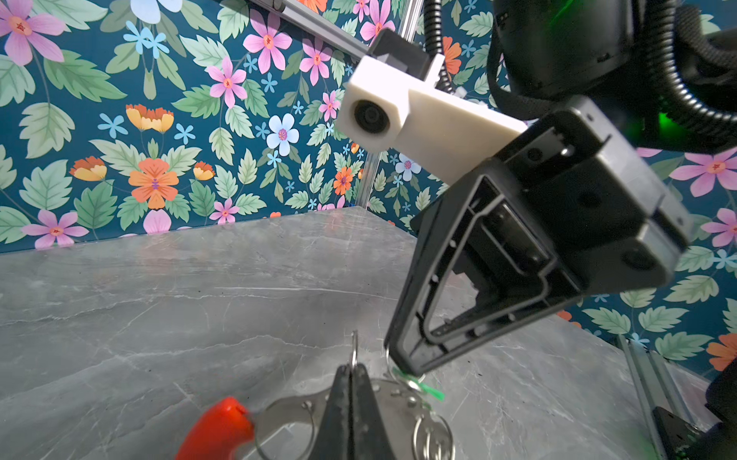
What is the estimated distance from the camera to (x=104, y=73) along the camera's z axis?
356 millimetres

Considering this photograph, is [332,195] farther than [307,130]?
Yes

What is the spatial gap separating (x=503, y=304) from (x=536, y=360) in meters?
0.416

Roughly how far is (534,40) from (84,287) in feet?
1.605

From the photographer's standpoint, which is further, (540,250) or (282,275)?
(282,275)

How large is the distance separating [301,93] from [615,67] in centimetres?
57.1

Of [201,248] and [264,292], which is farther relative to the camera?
[201,248]

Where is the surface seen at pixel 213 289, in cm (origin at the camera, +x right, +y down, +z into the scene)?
(-19.9, 7.5, 36.6)

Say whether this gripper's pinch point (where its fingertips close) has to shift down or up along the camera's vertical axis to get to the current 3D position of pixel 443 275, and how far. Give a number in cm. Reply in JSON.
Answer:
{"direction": "up", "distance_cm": 3.5}

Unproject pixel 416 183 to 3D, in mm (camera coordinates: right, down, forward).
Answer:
(196, -144, 801)

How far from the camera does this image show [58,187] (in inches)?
14.36

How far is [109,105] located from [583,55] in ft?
1.756

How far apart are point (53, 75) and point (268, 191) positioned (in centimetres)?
36.0

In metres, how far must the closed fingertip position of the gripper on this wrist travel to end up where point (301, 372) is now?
0.228

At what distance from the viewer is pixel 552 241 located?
0.362 ft

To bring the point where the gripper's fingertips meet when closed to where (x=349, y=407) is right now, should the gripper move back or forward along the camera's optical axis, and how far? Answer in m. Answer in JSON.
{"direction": "back", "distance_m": 0.019}

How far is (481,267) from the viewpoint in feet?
0.412

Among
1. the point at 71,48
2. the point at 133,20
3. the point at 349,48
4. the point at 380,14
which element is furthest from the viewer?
the point at 380,14

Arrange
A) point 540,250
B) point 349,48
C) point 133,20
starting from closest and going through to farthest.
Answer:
1. point 540,250
2. point 133,20
3. point 349,48

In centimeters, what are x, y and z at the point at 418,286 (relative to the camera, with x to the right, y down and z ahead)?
(2.6, 2.0, 10.5)

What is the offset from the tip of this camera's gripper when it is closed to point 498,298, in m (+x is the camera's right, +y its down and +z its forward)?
(0.070, -0.022, 0.028)

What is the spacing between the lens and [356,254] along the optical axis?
0.567 meters

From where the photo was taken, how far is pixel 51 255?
1.125ft

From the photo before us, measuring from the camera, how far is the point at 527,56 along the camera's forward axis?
0.146 metres

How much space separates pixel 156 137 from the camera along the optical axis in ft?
1.398

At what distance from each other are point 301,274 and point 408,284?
1.185ft

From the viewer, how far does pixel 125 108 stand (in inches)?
15.21
